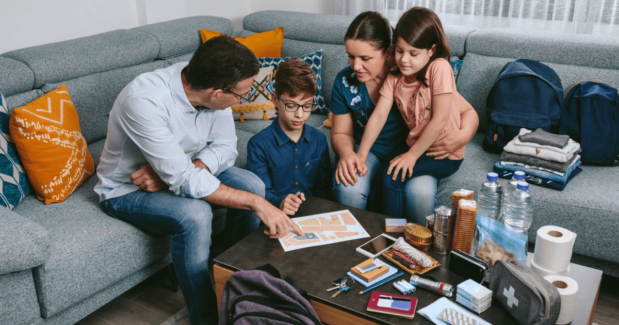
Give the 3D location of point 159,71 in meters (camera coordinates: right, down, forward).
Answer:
(-0.53, -0.32, 1.63)

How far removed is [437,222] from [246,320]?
0.59 meters

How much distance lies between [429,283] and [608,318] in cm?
97

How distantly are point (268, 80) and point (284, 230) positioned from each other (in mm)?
1346

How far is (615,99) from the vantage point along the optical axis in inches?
75.3

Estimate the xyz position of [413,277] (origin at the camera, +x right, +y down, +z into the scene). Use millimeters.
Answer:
(268, 294, 1185)

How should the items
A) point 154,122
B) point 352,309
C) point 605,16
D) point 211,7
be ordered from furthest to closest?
point 211,7
point 605,16
point 154,122
point 352,309

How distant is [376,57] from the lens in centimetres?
175

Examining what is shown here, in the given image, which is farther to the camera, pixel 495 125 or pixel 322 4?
pixel 322 4

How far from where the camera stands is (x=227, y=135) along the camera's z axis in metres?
1.86

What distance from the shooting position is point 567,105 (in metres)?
2.00

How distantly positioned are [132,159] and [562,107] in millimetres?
1780

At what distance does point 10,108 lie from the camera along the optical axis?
71.3 inches

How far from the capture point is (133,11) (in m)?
2.84

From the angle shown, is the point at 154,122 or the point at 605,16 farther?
the point at 605,16

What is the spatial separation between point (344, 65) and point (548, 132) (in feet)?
3.69

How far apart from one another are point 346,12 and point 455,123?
1.78 meters

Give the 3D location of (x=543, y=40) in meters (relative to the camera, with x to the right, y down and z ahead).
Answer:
(1.12, -0.58, 2.21)

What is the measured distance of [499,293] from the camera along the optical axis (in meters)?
1.10

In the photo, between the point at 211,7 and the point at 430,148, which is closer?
the point at 430,148

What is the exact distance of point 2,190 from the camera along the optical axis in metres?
1.60

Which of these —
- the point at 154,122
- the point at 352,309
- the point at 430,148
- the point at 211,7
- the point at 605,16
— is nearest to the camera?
the point at 352,309

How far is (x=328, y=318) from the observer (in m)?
1.16
